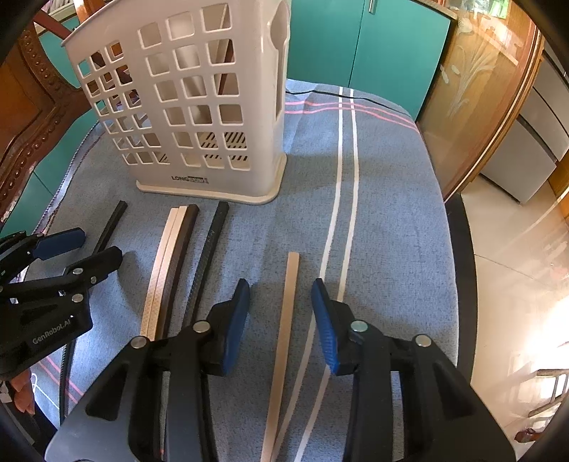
Operator: what depth is the spot at pixel x=379, y=271 at
Robot: 4.9 inches
Operator: Is the spot at pixel x=310, y=382 further away from the camera than the spot at pixel x=396, y=99?
Robot: Nope
Operator: Depth of the spot at pixel x=435, y=81 from the viewer?
Robot: 28.1 inches
Operator: What's the distance from my viewpoint to the spot at pixel x=306, y=133?
Robot: 7.6 inches
Operator: For this image, is the spot at pixel x=101, y=207 less than 3 inches away from the camera?
Robot: Nope
Operator: camera to the spot at pixel x=272, y=279 distance pls
Robot: 5.0 inches
Operator: Tell me how far it is between the spot at pixel x=379, y=271 and the spot at pixel x=310, y=382.
Robot: 3.1 inches
Operator: Determine the distance from the spot at pixel x=306, y=133 to the spot at pixel x=272, y=279.
Robot: 5.5 inches
